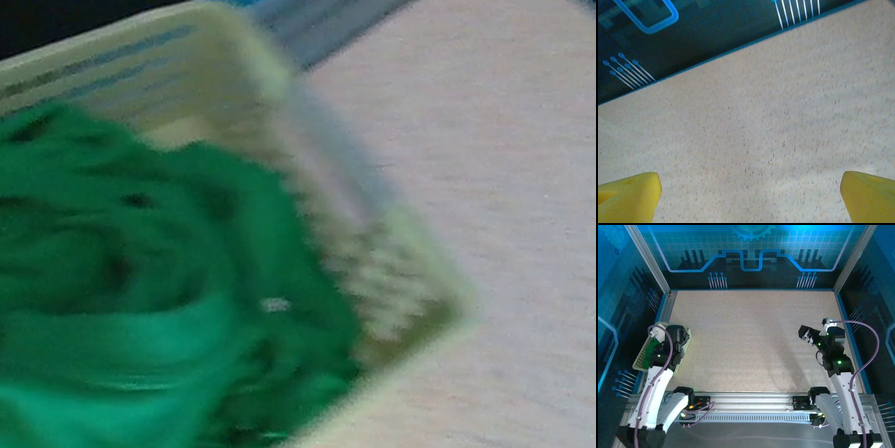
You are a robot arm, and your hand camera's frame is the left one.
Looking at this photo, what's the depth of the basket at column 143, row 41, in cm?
It's about 33 centimeters away.
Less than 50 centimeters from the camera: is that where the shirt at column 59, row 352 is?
yes
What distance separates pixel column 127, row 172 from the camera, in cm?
The camera is 29 centimeters from pixel column 127, row 172.
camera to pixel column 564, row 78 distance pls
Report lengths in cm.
That's 50 centimeters.
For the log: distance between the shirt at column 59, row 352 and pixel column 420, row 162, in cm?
About 28 centimeters apart.
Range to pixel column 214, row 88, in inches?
The depth is 14 inches.
